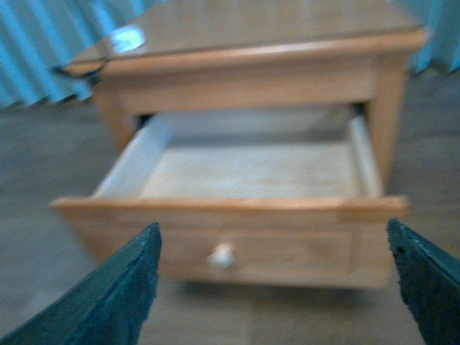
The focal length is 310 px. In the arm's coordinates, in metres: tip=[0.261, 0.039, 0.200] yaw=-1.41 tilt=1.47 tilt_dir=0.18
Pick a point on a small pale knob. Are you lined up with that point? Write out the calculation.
Small pale knob: pixel (222, 256)
Spot straight below the gripper: below the image
Error right in the image ≈ -0.073 m
Error up in the image ≈ 0.149 m
Image right, in the arm's axes = (cos(yaw), sin(yaw)) = (cos(-1.41), sin(-1.41)) = (0.160, -0.987)
Image up, in the arm's axes = (-sin(yaw), cos(yaw)) = (0.987, 0.160)
Move = error right × image right + error up × image up = -0.073 × (0.160, -0.987) + 0.149 × (0.987, 0.160) = (0.135, 0.096) m
New position = tip + move = (0.261, 0.039) + (0.135, 0.096) = (0.396, 0.135) m
Distance to move = √(0.135² + 0.096²) = 0.166 m
Lined up (within 0.02 m)? 0.166 ≥ 0.02, so no
